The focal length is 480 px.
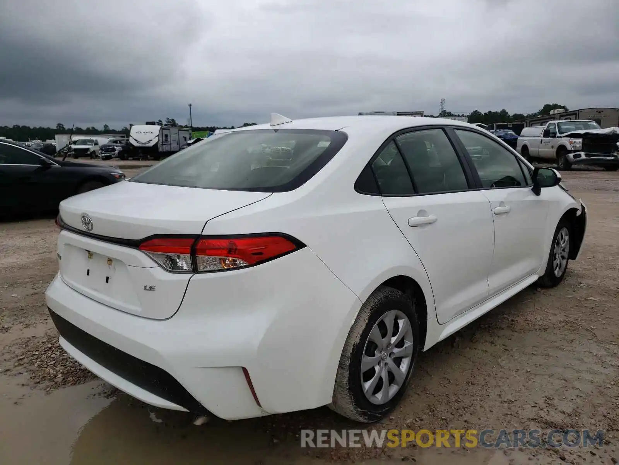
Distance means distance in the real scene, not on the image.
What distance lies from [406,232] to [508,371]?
1.25 metres

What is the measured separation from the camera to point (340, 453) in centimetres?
231

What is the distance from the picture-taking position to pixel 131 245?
202 cm

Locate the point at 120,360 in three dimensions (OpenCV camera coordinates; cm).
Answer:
(-81, 55, 208)

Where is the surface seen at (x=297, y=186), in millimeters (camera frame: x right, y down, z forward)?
(-55, -208, 2168)

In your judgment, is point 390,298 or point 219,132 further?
point 219,132

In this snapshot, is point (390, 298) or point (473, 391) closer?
point (390, 298)

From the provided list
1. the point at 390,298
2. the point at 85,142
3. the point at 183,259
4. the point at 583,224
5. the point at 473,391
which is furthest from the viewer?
the point at 85,142

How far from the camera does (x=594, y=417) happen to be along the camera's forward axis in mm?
2512

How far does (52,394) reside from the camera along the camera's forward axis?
282 centimetres

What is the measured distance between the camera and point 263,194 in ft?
6.98

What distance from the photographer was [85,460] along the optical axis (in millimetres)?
2271

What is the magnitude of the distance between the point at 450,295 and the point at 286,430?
1201 mm

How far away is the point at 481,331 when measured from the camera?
11.8ft

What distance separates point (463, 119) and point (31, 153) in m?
20.8

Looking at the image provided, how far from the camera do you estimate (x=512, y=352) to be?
10.6 ft

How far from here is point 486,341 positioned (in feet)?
11.2

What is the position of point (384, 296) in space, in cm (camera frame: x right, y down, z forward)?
(36, 31, 232)

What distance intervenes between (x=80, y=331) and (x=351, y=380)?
1296 millimetres

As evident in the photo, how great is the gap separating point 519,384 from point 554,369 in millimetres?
333

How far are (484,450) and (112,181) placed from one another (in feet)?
26.1

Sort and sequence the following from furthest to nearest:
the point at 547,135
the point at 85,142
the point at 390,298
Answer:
1. the point at 85,142
2. the point at 547,135
3. the point at 390,298

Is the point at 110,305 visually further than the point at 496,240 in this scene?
No
